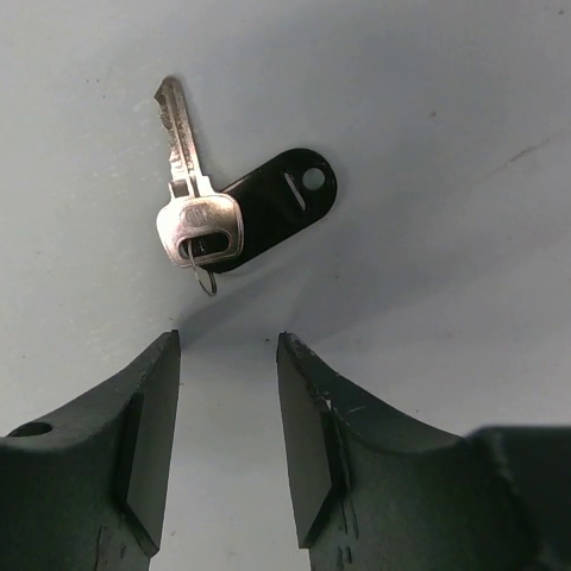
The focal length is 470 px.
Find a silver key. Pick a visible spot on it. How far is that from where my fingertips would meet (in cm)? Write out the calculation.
Where the fingertips would meet: at (227, 341), depth ≈ 14.9 cm
Silver key: at (198, 213), depth ≈ 13.8 cm
Forward = object depth − fingertip depth = 13.8 − 14.9 = -1.1 cm
Right of the fingertips ≈ -0.9 cm
Down from the fingertips ≈ -3.9 cm
Straight-line distance = √(forward² + right² + down²) = √((-1.1)² + (-0.9)² + (-3.9)²) = 4.2 cm
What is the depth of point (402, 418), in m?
0.080
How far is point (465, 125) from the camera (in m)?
0.129
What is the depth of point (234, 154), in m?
0.134
